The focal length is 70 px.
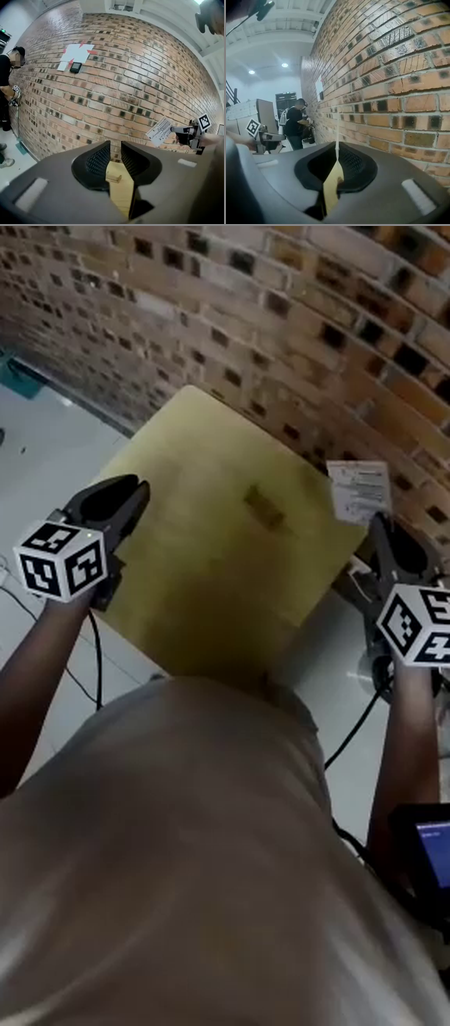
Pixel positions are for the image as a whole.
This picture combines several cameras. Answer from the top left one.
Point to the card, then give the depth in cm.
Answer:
[161,131], 27.5 cm

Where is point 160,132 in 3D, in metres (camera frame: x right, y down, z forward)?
(0.239, 0.103, 0.276)

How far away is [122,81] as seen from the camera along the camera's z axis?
0.460 metres

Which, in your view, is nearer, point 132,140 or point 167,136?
point 167,136

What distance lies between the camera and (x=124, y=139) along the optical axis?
50.3 centimetres

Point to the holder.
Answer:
[114, 178]

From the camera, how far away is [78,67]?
442 millimetres

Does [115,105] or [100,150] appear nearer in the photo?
[100,150]

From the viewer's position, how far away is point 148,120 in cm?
48.5

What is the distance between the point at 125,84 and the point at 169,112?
0.468m

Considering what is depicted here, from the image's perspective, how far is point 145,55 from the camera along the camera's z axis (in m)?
0.431

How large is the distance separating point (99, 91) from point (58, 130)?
514 millimetres

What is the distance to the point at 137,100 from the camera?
18.55 inches

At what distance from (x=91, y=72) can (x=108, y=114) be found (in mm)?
345

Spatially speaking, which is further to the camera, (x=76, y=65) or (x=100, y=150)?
(x=76, y=65)

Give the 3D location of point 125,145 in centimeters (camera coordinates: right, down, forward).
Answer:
(2.0, 4.9, 8.9)

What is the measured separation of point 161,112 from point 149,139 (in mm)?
252

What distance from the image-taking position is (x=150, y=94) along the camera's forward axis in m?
0.464

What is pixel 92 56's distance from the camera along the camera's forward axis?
442mm
